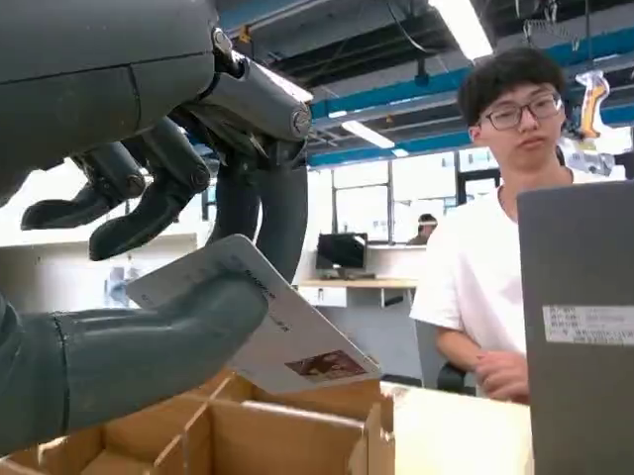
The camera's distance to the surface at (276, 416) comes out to 27 centimetres.
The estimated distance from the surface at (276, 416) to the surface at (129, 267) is 66 centimetres.
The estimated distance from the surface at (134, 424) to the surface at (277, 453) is 12 centimetres.
